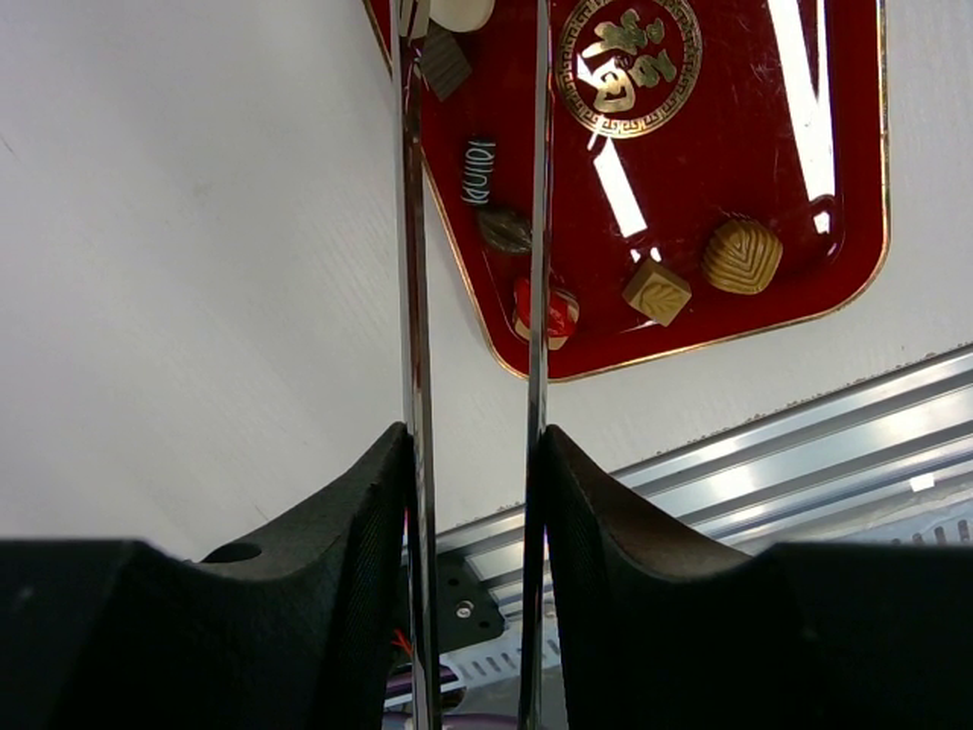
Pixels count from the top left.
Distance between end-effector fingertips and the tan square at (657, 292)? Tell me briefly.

Roughly 139 mm.

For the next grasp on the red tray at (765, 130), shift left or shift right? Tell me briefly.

Right, no doubt.

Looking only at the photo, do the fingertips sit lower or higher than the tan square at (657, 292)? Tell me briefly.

In the photo, the fingertips appear lower than the tan square at (657, 292).

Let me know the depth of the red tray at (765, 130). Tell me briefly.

235 mm, roughly.

